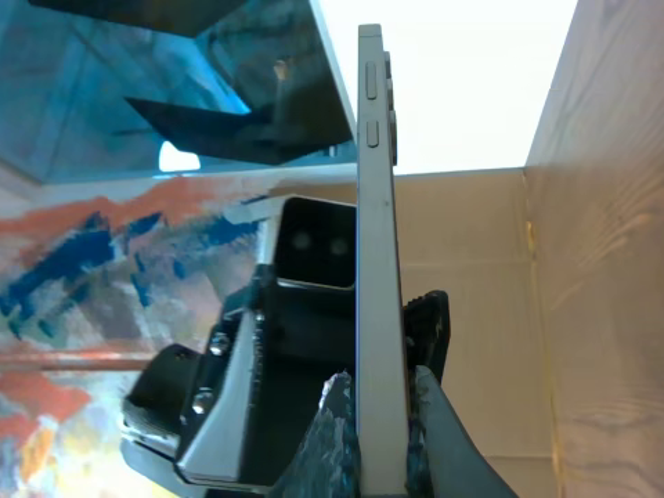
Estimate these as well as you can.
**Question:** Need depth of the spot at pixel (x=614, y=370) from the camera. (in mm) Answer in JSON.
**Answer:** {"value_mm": 504}

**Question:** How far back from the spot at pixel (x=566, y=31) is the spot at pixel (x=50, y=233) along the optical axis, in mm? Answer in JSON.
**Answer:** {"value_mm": 688}

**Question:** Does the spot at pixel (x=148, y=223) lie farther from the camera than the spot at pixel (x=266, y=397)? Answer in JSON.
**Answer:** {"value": true}

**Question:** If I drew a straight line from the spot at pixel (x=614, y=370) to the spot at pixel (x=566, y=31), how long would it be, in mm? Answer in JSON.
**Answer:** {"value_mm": 472}

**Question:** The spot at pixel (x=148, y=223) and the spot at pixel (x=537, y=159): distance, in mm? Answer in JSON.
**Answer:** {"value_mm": 971}

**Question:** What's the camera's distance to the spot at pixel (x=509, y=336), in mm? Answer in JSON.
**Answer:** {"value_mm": 874}

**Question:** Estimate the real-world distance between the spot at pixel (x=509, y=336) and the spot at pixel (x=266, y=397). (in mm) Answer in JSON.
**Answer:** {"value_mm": 804}

